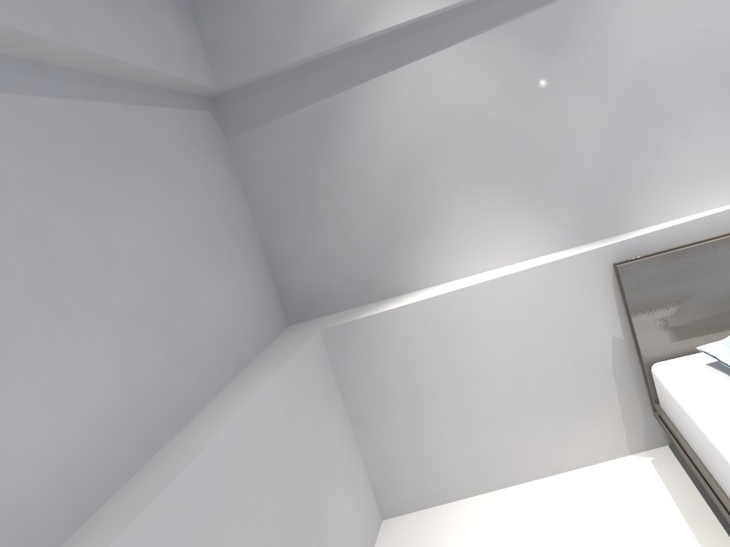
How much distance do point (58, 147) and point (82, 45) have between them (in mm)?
290

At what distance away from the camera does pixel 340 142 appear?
9.14 feet

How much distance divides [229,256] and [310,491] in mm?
974

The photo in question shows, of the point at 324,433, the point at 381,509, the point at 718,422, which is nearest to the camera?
the point at 718,422

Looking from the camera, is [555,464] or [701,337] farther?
[555,464]

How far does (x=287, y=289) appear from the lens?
295cm

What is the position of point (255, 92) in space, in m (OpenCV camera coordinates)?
(-0.49, -0.80, 2.80)

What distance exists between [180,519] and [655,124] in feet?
7.47

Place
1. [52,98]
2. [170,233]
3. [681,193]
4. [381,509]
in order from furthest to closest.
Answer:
[381,509], [681,193], [170,233], [52,98]

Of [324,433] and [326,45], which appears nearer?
[324,433]

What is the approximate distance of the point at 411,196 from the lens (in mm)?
2779

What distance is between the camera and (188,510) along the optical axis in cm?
151

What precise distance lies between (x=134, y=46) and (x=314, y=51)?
83 centimetres

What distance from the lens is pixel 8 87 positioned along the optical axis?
1.56m

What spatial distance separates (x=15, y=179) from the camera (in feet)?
4.89

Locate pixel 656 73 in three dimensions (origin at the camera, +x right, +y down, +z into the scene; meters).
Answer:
(1.17, -0.80, 2.53)

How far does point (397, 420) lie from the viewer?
107 inches

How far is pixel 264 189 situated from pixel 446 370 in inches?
45.1

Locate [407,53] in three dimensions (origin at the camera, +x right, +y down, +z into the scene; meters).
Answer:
(0.18, -0.93, 2.67)

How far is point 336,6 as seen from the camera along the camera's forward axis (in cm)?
259

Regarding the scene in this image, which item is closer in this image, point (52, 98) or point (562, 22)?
point (52, 98)

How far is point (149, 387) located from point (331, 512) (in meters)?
0.90

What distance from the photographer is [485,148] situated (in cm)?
269
